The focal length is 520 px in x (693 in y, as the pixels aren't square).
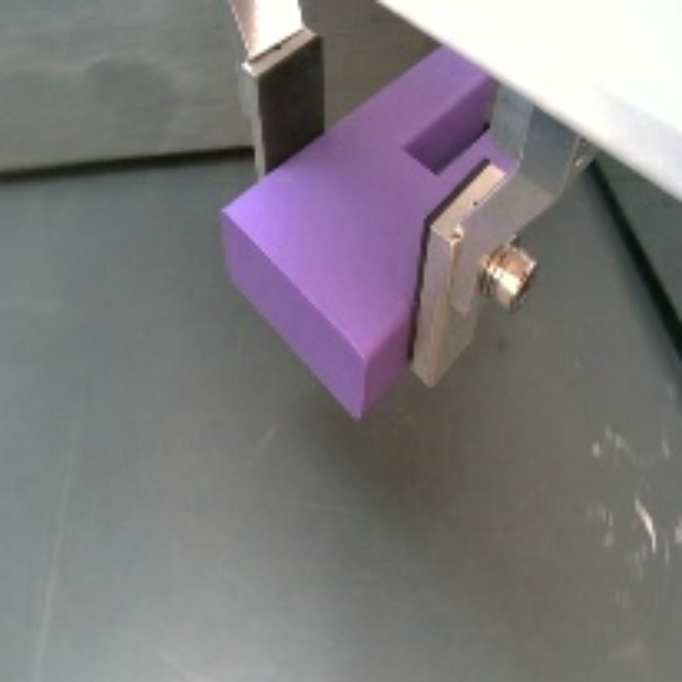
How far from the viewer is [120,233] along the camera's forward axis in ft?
0.835

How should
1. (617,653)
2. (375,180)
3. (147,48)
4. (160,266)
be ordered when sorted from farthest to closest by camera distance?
(147,48) > (160,266) > (617,653) > (375,180)

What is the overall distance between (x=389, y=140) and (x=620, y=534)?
131 mm

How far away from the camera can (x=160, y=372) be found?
21.3 centimetres

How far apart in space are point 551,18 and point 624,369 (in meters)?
0.182

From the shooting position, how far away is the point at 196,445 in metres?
0.197

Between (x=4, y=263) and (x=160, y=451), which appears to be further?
(x=4, y=263)

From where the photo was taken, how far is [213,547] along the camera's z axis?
0.177 m

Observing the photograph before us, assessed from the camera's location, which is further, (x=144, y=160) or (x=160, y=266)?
(x=144, y=160)

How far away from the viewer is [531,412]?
20.5 centimetres

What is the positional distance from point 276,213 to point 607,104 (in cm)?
8.5

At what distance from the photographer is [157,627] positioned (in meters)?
0.163

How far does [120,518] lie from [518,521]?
0.142m

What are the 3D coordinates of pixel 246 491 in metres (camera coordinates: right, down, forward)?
(-0.035, 0.042, 0.187)

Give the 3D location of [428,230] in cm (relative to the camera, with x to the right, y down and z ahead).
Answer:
(1.8, -1.7, 10.6)

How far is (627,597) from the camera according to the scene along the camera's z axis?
170mm

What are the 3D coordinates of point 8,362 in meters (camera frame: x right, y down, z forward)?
(-0.141, 0.007, 0.215)

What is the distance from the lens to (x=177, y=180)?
0.274 m

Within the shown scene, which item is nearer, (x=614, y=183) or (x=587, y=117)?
(x=587, y=117)

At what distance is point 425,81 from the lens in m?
0.166

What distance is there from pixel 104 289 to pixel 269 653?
0.483 ft

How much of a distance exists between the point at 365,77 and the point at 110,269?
149 mm

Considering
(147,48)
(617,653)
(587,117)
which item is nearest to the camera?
(587,117)
